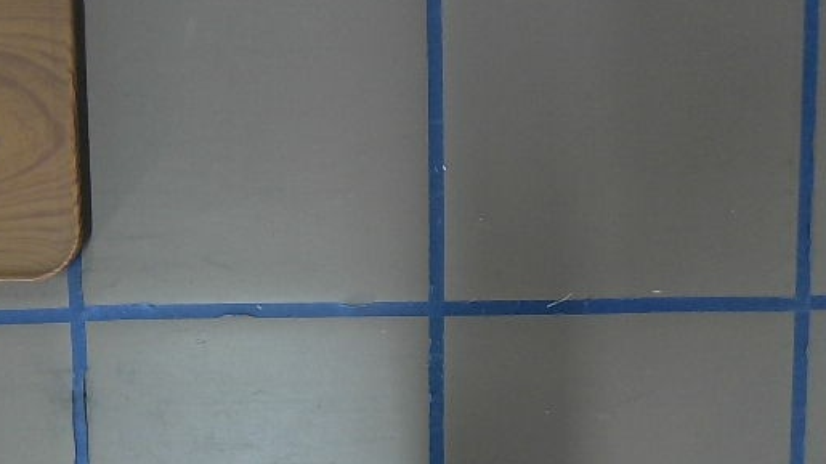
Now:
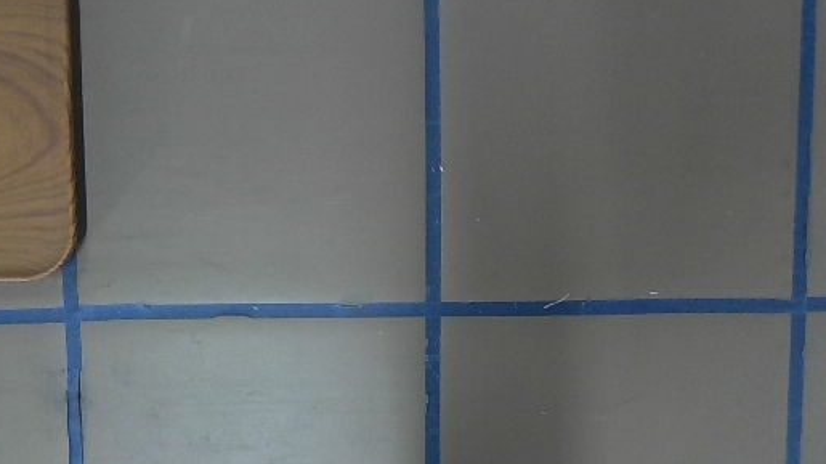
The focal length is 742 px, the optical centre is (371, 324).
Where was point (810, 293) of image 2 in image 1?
[814, 291]
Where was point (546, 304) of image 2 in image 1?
[549, 303]
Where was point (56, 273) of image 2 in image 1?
[62, 273]
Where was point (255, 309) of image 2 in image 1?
[259, 308]
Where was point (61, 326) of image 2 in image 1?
[67, 326]
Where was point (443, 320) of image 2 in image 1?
[446, 319]
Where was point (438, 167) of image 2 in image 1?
[441, 167]
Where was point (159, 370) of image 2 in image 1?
[164, 369]
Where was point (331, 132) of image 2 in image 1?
[334, 132]
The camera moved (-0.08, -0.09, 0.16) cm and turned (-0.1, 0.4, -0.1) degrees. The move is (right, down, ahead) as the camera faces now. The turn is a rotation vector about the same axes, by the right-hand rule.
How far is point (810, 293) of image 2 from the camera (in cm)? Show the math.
Match in image 1: (814, 291)
Lens distortion: small
With the camera's turn undone = (814, 291) rotated by (0.1, -0.4, 0.1) degrees = (807, 291)
Parallax in x = 807 - 810 = -3 px, too small to triangulate
Depth by eye ≈ 48.8 cm
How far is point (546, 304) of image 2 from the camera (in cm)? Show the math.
Match in image 1: (549, 303)
Lens distortion: small
With the camera's turn undone = (549, 303) rotated by (0.1, -0.4, 0.1) degrees = (544, 302)
Parallax in x = 544 - 546 = -2 px, too small to triangulate
Depth by eye ≈ 49.1 cm
